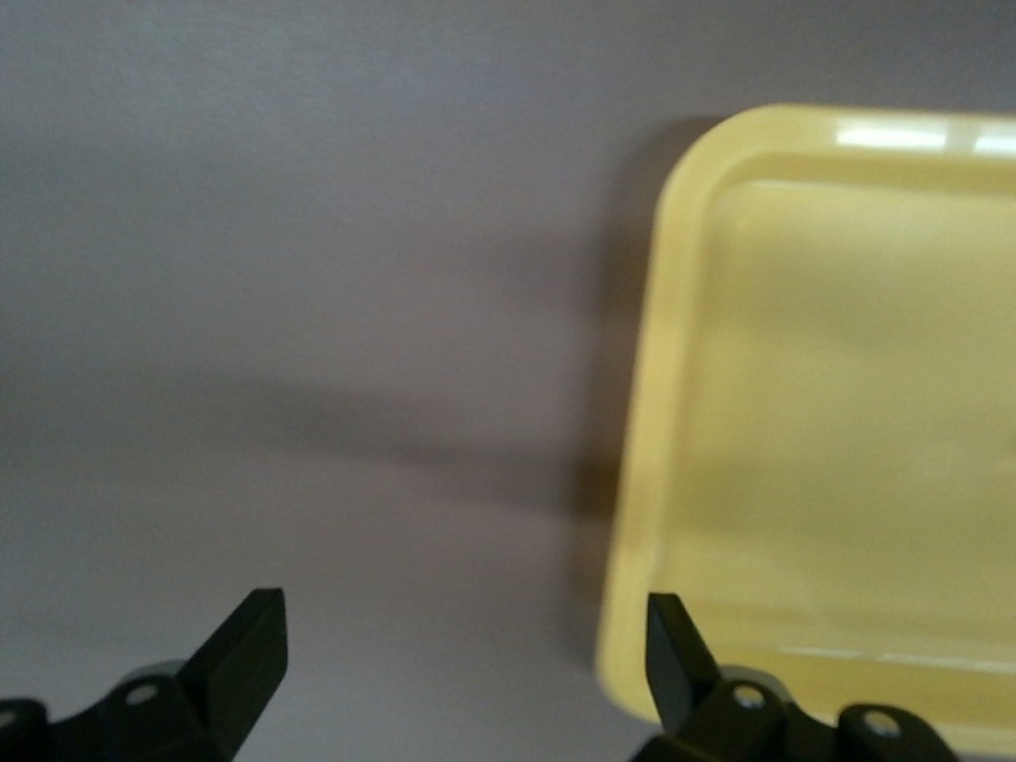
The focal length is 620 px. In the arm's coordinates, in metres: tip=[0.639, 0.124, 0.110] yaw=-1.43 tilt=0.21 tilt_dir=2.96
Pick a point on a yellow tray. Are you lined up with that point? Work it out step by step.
Yellow tray: pixel (826, 399)
Where the gripper would land: (501, 439)
Gap right in the image ≈ 0.136 m
Gap up in the image ≈ 0.020 m
Image right, in the arm's axes = (cos(yaw), sin(yaw)) = (cos(-1.43), sin(-1.43)) = (0.140, -0.990)
Image up, in the arm's axes = (-sin(yaw), cos(yaw)) = (0.990, 0.140)
Move = gap right × image right + gap up × image up = 0.136 × (0.140, -0.990) + 0.020 × (0.990, 0.140) = (0.039, -0.132) m
Target = tip + move = (0.639, 0.124) + (0.039, -0.132) = (0.678, -0.008) m
Length of the move = √(0.039² + (-0.132)²) = 0.138 m
Lined up (within 0.02 m)? 0.138 ≥ 0.02, so no
